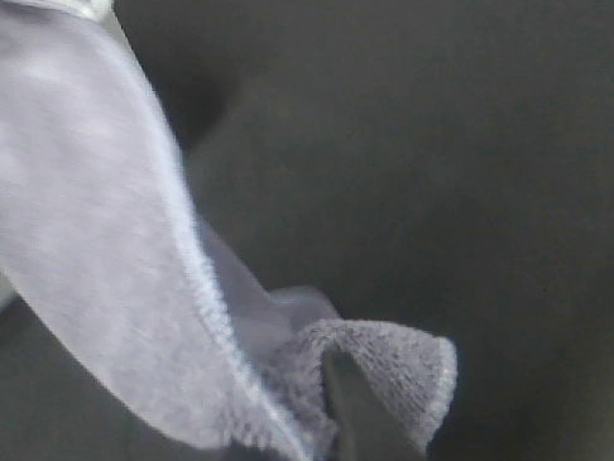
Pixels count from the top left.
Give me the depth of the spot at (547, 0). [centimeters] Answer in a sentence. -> The range from the camera to the spot at (547, 0) is 71.2 centimeters.
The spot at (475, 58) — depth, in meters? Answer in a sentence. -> Seen from the camera, the spot at (475, 58) lies at a depth of 0.691 meters.
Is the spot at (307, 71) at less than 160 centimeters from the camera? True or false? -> true
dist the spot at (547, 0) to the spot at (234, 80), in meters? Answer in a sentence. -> The vector from the spot at (547, 0) to the spot at (234, 80) has a length of 0.365 meters.
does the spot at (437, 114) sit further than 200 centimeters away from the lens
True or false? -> false
